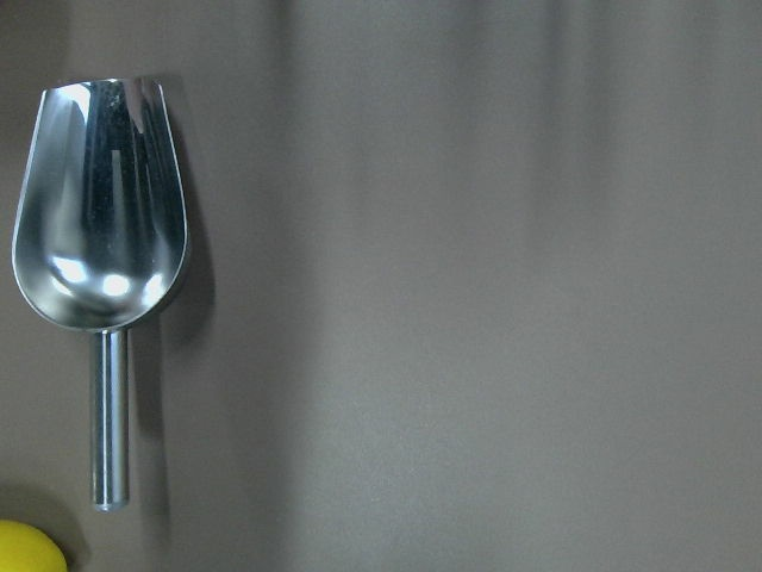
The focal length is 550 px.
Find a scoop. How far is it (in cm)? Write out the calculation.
Position in the image: (100, 203)
Edges: (93, 82), (110, 509)
Apparent size = √((110 - 93)² + (509 - 82)²) = 427 px
True size ≈ 23.5 cm
Distance from the camera = focal length · true size / apparent size = 550 · 23.5 / 427 = 30.3 cm
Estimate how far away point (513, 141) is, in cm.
31.6
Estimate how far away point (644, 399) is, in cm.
32.6
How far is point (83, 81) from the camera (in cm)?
32.8
